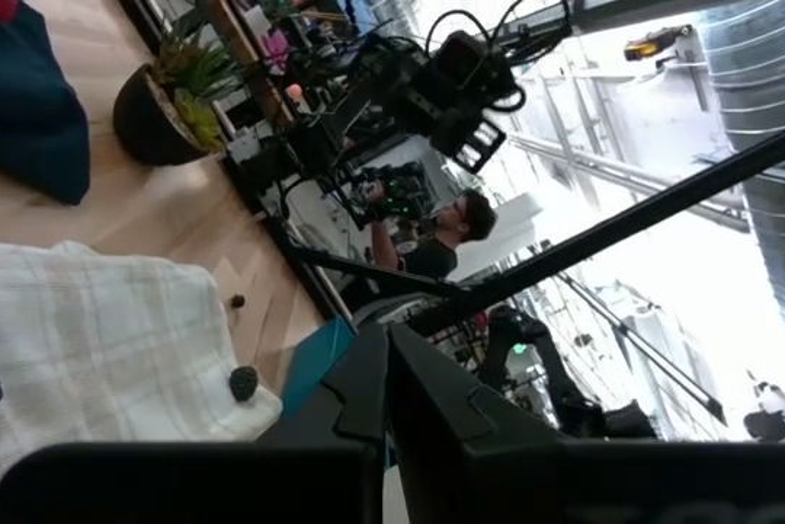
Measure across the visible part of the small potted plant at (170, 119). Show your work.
Real size ≈ 14.6 cm
Endpoints: (138, 159), (226, 51)
Size in pixels = √((226 − 138)² + (159 − 51)²) = 139 px
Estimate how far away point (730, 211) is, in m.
2.990
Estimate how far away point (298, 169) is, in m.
0.766
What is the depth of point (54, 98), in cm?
31.9
